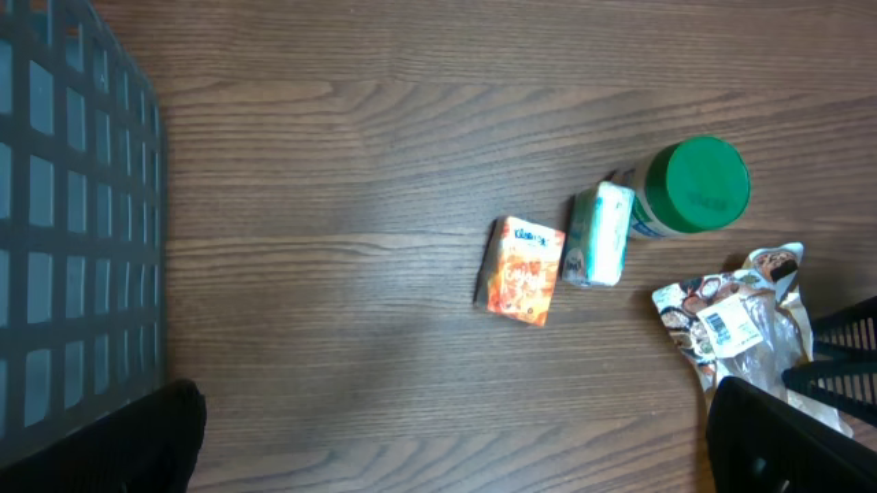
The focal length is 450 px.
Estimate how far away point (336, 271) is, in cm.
34.3
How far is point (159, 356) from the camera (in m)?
0.290
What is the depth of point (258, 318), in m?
0.332
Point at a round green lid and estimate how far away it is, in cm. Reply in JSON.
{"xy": [699, 186], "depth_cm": 30.1}
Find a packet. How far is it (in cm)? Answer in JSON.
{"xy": [735, 321], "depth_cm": 34.6}
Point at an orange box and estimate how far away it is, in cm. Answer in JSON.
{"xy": [522, 260], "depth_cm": 33.6}
